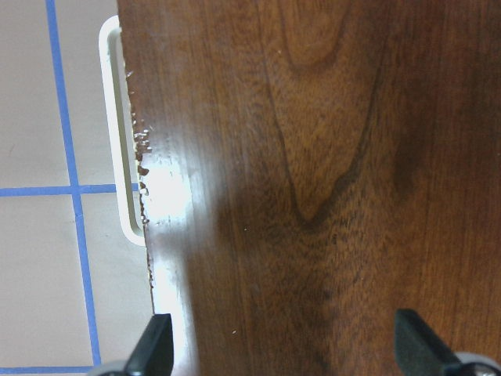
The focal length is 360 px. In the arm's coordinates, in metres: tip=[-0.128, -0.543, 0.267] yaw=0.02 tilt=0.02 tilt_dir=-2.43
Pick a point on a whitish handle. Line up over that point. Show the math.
Whitish handle: at (117, 140)
Spot straight below the gripper: (274, 264)
Offset right in the image ~ -0.126 m
Offset up in the image ~ 0.083 m
Image right, in the arm's axes = (cos(yaw), sin(yaw)) = (cos(0.02), sin(0.02)) = (1.000, 0.020)
Image up, in the arm's axes = (-sin(yaw), cos(yaw)) = (-0.020, 1.000)
Move = offset right * image right + offset up * image up = -0.126 * (1.000, 0.020) + 0.083 * (-0.020, 1.000) = (-0.128, 0.080) m
Target = tip + move = (-0.128, -0.543) + (-0.128, 0.080) = (-0.256, -0.463) m
Length of the move = sqrt((-0.128)**2 + 0.080**2) = 0.151 m
Already lined up (within 0.02 m)? 0.151 >= 0.02, so no
